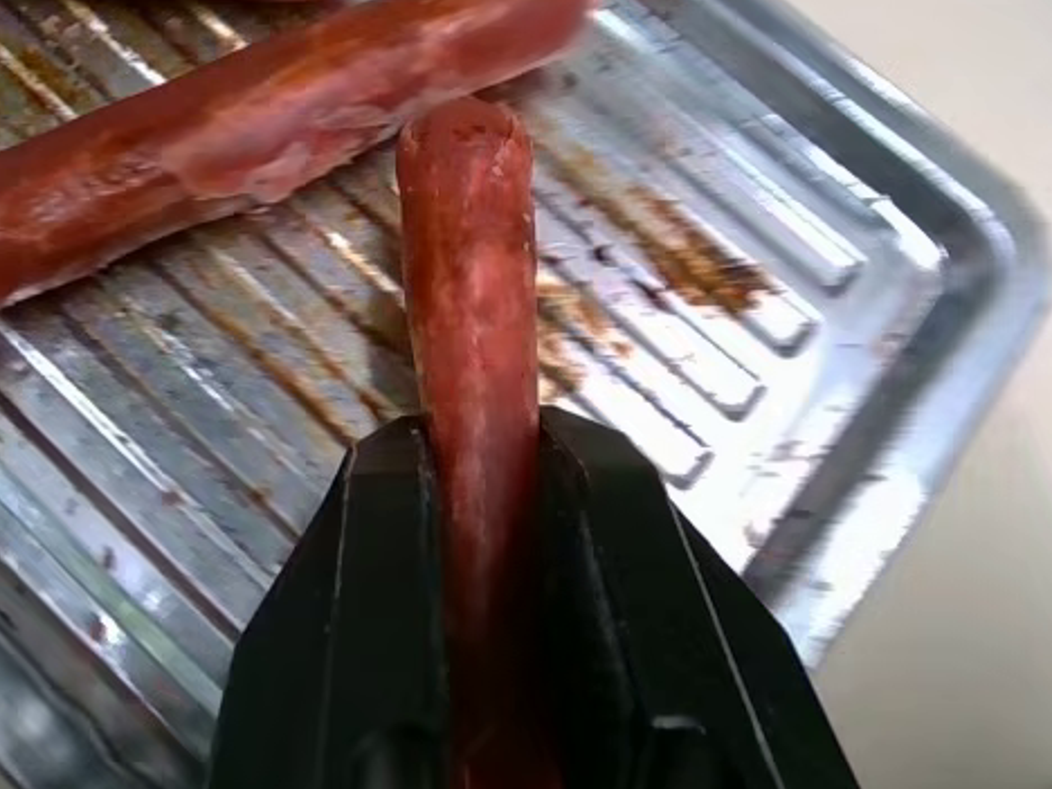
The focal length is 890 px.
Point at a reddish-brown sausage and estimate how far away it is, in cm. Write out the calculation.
Location: (232, 135)
Opposite edges: (211, 64), (269, 201)
Size in the image = sqrt((269 - 211)^2 + (201 - 64)^2) = 149 px
True size ≈ 1.9 cm
Depth = focal length * true size / size in the image = 890 * 1.9 / 149 = 11.3 cm
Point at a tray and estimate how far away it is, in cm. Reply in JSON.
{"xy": [57, 495], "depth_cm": 10.6}
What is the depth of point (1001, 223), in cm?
13.9
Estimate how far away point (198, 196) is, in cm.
11.2
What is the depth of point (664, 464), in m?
0.121
